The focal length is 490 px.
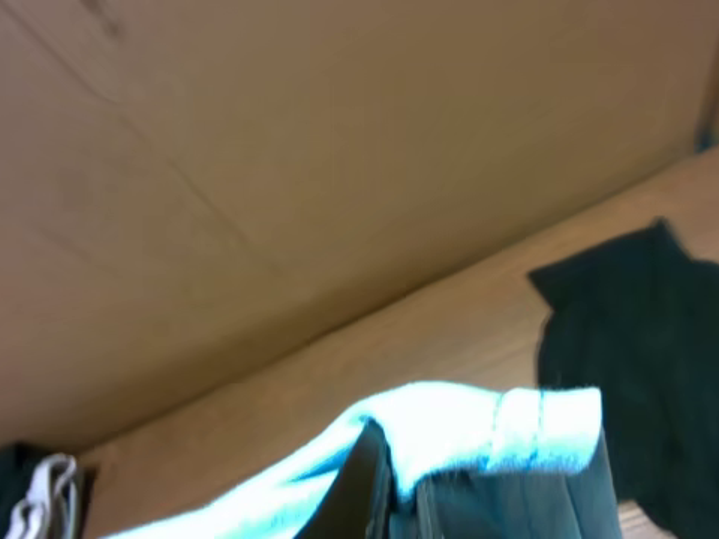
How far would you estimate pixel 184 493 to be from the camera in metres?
0.738

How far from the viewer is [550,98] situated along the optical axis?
556 millimetres

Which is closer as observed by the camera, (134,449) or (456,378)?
(456,378)

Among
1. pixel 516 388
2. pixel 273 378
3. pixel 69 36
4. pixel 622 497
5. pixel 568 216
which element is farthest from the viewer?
pixel 273 378

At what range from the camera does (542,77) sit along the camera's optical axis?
0.530 meters

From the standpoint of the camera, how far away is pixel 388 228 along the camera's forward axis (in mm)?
648

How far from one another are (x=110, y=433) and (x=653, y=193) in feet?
3.151

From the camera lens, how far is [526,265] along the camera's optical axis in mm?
715

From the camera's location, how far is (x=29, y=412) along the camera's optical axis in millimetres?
745

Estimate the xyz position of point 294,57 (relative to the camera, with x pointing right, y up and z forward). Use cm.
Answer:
(-5.7, 18.8, 43.6)

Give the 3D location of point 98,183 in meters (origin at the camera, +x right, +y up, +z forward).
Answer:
(-0.245, 0.081, 0.477)

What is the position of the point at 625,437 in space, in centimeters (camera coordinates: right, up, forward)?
(29.4, -18.6, 51.2)

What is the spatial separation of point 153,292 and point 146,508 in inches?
14.33

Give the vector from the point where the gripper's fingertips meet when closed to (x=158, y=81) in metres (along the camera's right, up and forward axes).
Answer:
(-0.175, 0.192, 0.324)

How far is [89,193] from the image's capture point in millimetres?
482

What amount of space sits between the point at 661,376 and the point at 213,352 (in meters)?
0.609

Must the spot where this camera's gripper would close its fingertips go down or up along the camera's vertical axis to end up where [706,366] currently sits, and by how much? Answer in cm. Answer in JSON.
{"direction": "down", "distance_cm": 7.6}

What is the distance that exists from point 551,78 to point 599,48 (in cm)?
6.2

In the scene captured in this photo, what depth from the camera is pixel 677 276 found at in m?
0.595

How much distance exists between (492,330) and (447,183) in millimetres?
220

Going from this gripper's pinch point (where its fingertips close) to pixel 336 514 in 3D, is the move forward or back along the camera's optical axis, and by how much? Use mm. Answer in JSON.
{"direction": "back", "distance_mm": 35}

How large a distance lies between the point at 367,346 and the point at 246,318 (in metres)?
0.186

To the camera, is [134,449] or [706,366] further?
[134,449]

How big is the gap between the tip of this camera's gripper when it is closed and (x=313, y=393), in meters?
0.673

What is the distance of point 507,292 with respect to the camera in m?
0.704

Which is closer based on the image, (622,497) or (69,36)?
(69,36)

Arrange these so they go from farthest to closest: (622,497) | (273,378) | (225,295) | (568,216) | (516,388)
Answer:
(273,378)
(568,216)
(225,295)
(516,388)
(622,497)
